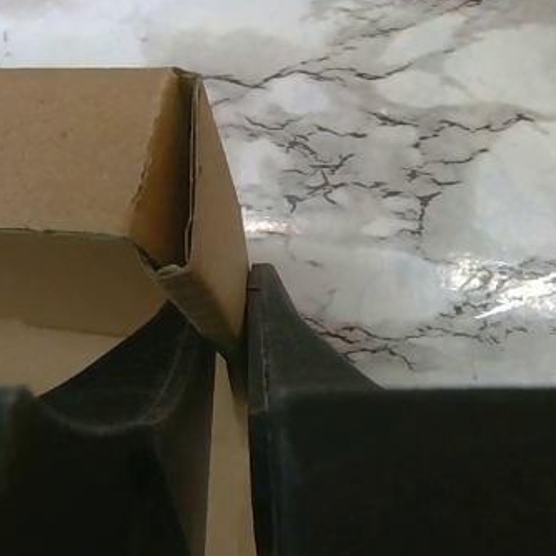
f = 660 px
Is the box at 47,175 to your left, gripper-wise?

Yes.

